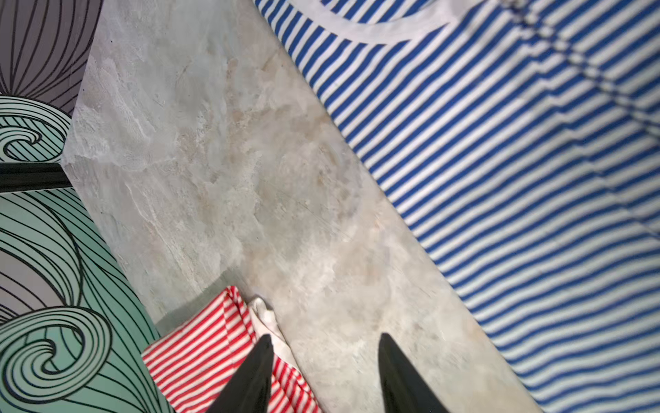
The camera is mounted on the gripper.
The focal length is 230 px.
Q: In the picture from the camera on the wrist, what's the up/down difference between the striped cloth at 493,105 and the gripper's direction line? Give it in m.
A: I'd say 0.079 meters up.
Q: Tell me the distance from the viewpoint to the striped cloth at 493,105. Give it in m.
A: It's about 0.136 meters away.
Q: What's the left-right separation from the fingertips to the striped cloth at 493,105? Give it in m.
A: Roughly 0.101 meters to the right.
